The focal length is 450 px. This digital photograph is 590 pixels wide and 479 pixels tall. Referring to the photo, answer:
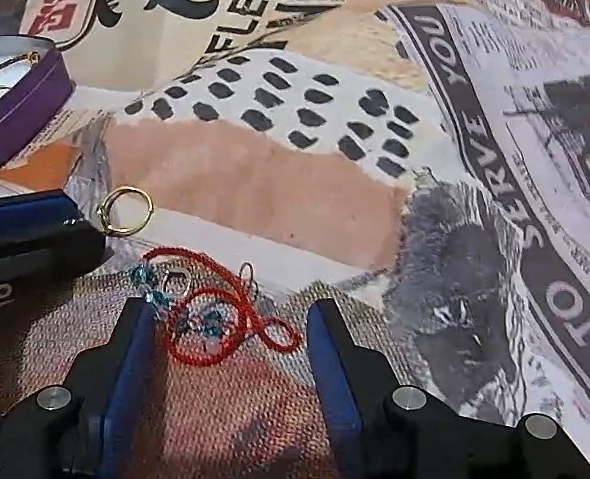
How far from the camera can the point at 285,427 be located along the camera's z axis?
0.360ft

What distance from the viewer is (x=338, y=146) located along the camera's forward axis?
0.163 meters

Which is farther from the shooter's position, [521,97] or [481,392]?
[521,97]

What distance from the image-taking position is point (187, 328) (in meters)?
0.125

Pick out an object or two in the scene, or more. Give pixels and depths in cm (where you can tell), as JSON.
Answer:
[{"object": "gold ring", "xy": [125, 211]}, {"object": "purple heart-shaped tin", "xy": [18, 112], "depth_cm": 19.9}]

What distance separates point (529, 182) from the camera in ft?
0.589

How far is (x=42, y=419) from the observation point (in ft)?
0.222

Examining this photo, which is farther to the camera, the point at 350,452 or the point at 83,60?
the point at 83,60

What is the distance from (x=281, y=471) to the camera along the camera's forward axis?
0.328 feet

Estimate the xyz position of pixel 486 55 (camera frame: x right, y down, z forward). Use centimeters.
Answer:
(10.3, -9.2, 20.8)

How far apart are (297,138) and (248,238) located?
45mm

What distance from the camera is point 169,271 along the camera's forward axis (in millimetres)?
136

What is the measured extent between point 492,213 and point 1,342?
17.5 centimetres

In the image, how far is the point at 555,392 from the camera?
118 millimetres

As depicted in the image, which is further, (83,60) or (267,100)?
(83,60)

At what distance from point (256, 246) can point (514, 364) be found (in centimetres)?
9.1

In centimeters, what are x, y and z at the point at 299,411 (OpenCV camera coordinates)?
(0.2, 4.5, 11.3)

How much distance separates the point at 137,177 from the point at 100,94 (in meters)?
0.114
